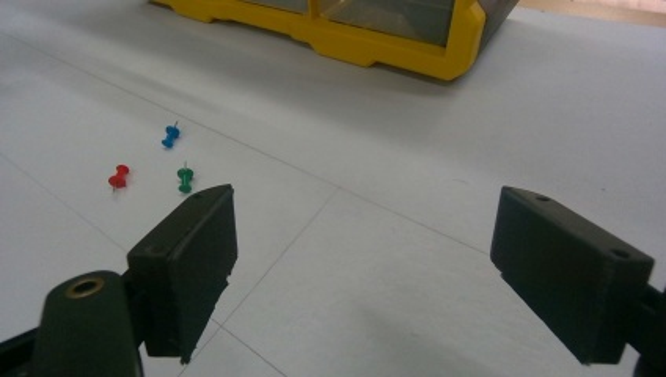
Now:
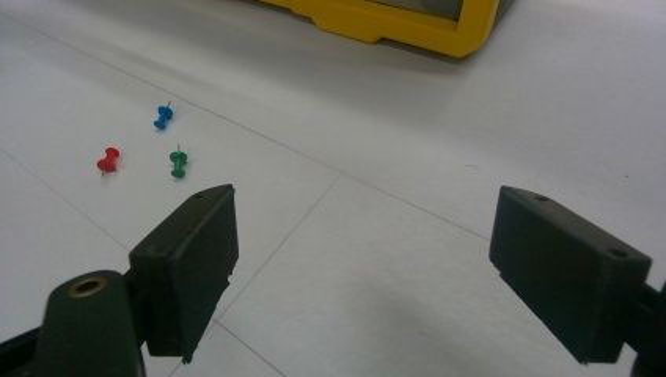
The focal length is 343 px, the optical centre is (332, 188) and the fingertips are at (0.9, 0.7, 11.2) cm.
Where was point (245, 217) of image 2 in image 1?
[248, 229]
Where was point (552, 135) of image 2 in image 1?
[535, 152]
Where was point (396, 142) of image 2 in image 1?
[389, 158]
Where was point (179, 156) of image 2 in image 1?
[186, 173]
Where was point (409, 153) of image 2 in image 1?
[401, 169]
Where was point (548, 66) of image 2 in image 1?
[531, 88]
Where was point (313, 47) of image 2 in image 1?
[311, 71]
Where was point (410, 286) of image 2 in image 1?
[403, 292]
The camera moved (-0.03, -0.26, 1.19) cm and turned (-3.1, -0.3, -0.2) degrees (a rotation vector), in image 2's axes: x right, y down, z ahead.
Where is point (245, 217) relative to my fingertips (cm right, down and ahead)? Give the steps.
Match in image 1: (248, 229)
Lens distortion: small
Without the rotation = (248, 229) rotated by (3.1, 0.3, 0.2) degrees = (250, 210)
Disparity in y = 210 - 217 = -7 px, too small to triangulate
Depth: about 16.7 cm
Right of the camera = (x - centre x) * depth / focal length = (245 - 332) * 16.7 / 343 = -4.2 cm
Down from the camera = (y - centre y) * depth / focal length = (217 - 188) * 16.7 / 343 = 1.4 cm
Offset = (right, down, depth) - fingertips = (-4.2, 1.4, 16.7) - (0.9, 0.7, 11.2) = (-5.1, 0.7, 5.5) cm
Between the fingers? no
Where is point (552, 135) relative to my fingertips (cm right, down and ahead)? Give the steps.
Match in image 1: (535, 152)
Lens distortion: small
Without the rotation = (535, 152) rotated by (3.1, 0.3, 0.2) degrees = (539, 134)
Disparity in x = 539 - 552 = -13 px
Pixels from centre = 539 - 332 = 207 px
Depth = (focal length * move right - pixels from centre * move ahead) / disparity = (343 * (-0.03) - 207 * 1.19) / (-13) = (-10.29 - 246.33) / (-13) = -256.62 / (-13) = 19.7 cm
Right of the camera: about 12.8 cm
Down from the camera: about -3.0 cm
Offset = (right, down, depth) - fingertips = (12.8, -3.0, 19.7) - (0.9, 0.7, 11.2) = (11.9, -3.7, 8.5) cm
Between the fingers? no
